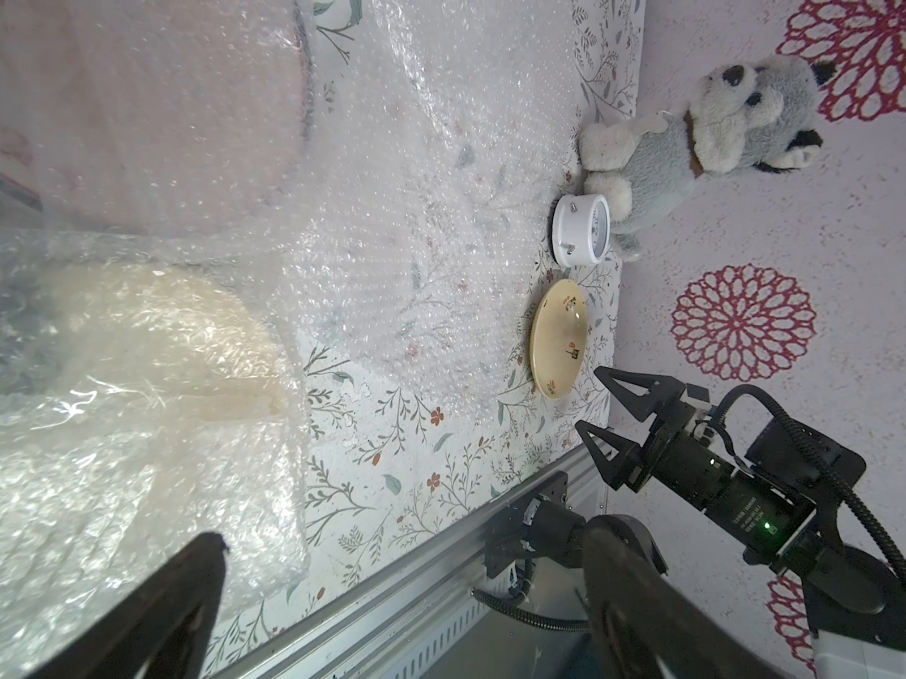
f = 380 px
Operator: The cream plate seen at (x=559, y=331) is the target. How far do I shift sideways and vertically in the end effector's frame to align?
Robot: 0.19 m right, 0.13 m down.
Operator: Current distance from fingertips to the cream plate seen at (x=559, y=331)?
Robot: Roughly 0.45 m.
